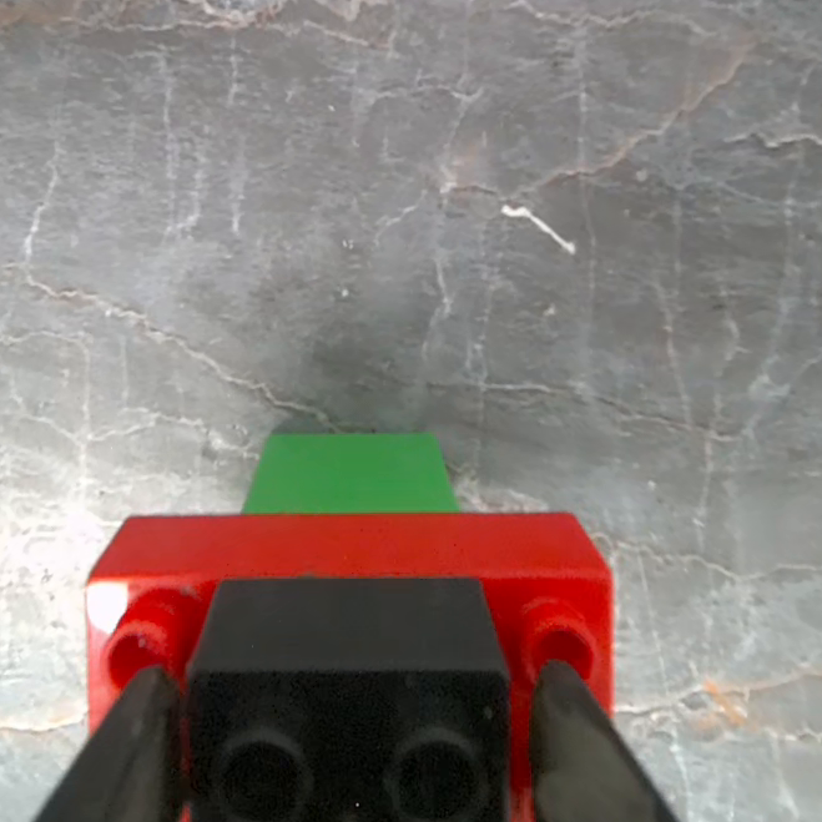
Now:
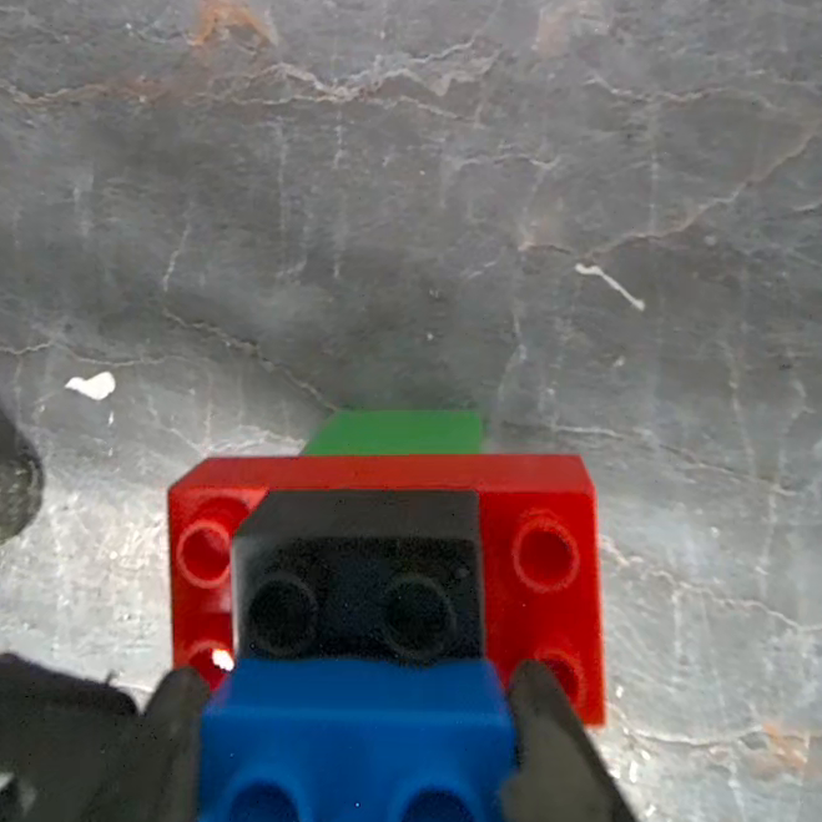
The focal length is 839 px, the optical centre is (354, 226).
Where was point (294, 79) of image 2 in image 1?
[180, 1]
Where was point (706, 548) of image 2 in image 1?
[643, 503]
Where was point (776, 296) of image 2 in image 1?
[709, 232]
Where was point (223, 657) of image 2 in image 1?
moved
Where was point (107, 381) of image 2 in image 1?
out of view
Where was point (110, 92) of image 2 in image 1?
out of view
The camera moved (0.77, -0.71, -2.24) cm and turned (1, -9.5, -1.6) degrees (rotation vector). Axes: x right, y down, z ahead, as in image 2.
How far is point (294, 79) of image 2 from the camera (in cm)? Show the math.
Match in image 1: (180, 1)
Lens distortion: small, but non-square pixels can throw off triangulation
Depth ≈ 18.4 cm
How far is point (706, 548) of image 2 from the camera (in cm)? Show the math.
Match in image 1: (643, 503)
Lens distortion: small, but non-square pixels can throw off triangulation
Depth ≈ 16.9 cm
